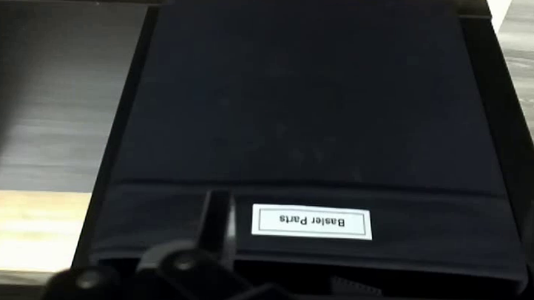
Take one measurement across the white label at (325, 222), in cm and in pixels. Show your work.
Physical span ~ 8.9 cm
Edge pixels: (252, 218), (370, 225)
Apparent span = sqrt((370 - 252)**2 + (225 - 218)**2) = 118 px
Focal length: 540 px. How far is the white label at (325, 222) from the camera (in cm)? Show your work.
Depth = focal length * physical span / apparent span = 540 * 8.9 / 118 = 40.7 cm
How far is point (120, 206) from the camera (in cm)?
41.6
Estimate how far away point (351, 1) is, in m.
0.61
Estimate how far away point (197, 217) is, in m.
0.41
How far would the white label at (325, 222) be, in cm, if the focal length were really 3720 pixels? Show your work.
Depth = focal length * physical span / apparent span = 3720 * 8.9 / 118 = 280.6 cm
